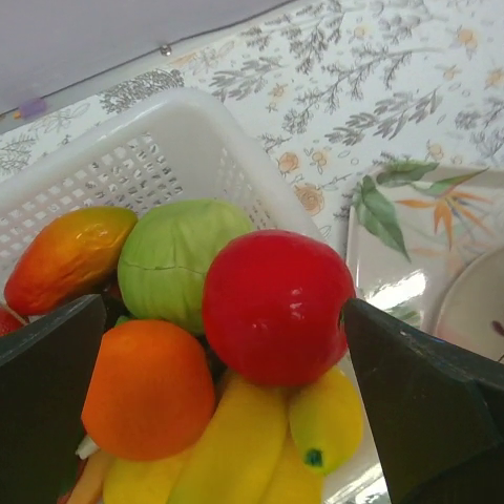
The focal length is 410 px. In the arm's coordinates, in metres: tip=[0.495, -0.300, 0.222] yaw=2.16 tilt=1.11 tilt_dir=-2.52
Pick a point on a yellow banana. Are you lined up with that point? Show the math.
Yellow banana: pixel (229, 467)
Where the gripper would land if lowered straight down: (229, 315)
Offset right in the picture ≈ 0.000 m
Offset up in the picture ≈ -0.060 m
Picture right, in the arm's axes = (cos(yaw), sin(yaw)) = (cos(2.16), sin(2.16)) = (-0.556, 0.831)
Picture up, in the arm's axes = (-sin(yaw), cos(yaw)) = (-0.831, -0.556)
Move = offset right × picture right + offset up × picture up = 0.000 × (-0.556, 0.831) + (-0.060) × (-0.831, -0.556) = (0.050, 0.033) m
New position = tip + move = (0.495, -0.300) + (0.050, 0.033) = (0.545, -0.267) m
Distance to move = √(0.050² + 0.033²) = 0.060 m
Lined up (within 0.02 m)? 0.060 ≥ 0.02, so no
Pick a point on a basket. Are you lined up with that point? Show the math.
Basket: pixel (177, 146)
Where the gripper would land if lowered straight down: (229, 315)
Offset right in the picture ≈ -0.043 m
Offset up in the picture ≈ 0.127 m
Picture right, in the arm's axes = (cos(yaw), sin(yaw)) = (cos(2.16), sin(2.16)) = (-0.556, 0.831)
Picture up, in the arm's axes = (-sin(yaw), cos(yaw)) = (-0.831, -0.556)
Move = offset right × picture right + offset up × picture up = -0.043 × (-0.556, 0.831) + 0.127 × (-0.831, -0.556) = (-0.082, -0.106) m
New position = tip + move = (0.495, -0.300) + (-0.082, -0.106) = (0.413, -0.406) m
Distance to move = √((-0.082)² + (-0.106)²) = 0.134 m
Lined up (within 0.02 m)? 0.134 ≥ 0.02, so no
